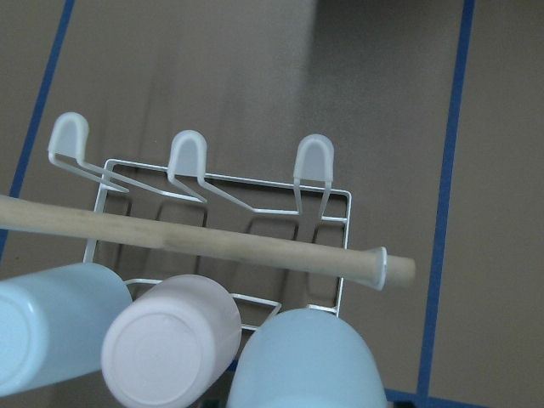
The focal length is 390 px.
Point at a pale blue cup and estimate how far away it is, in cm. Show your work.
Position in the image: (59, 310)
Opposite edges: (48, 269), (72, 377)
Apparent size = √((72 − 48)² + (377 − 269)²) = 111 px
Actual size ≈ 6.4 cm
Distance = focal length × actual size / apparent size = 390 × 6.4 / 111 = 22.5 cm
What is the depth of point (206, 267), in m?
0.358
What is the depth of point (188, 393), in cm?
19.1
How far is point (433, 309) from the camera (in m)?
0.343
